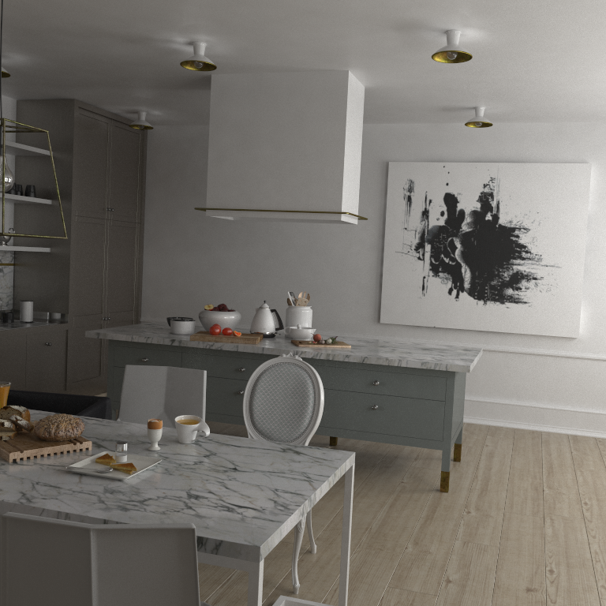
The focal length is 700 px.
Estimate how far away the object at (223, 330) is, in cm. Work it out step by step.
Edge pixels: (209, 331), (241, 332)
Physical size ~ 19.6 cm
Size in pixels = sqrt((241 - 209)**2 + (332 - 331)**2) = 32 px
Depth = focal length * physical size / size in pixels = 700 * 19.6 / 32 = 428.8 cm
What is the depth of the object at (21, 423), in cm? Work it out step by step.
Edge pixels: (10, 416), (33, 430)
Physical size ~ 8.9 cm
Size in pixels = sqrt((33 - 10)**2 + (430 - 416)**2) = 27 px
Depth = focal length * physical size / size in pixels = 700 * 8.9 / 27 = 230.7 cm
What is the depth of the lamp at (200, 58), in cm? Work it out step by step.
Edge pixels: (180, 65), (216, 65)
Physical size ~ 19.3 cm
Size in pixels = 216 - 180 = 36 px
Depth = focal length * physical size / size in pixels = 700 * 19.3 / 36 = 375.3 cm
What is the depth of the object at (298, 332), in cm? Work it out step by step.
Edge pixels: (284, 330), (314, 333)
Physical size ~ 18.8 cm
Size in pixels = sqrt((314 - 284)**2 + (333 - 330)**2) = 30 px
Depth = focal length * physical size / size in pixels = 700 * 18.8 / 30 = 438.7 cm
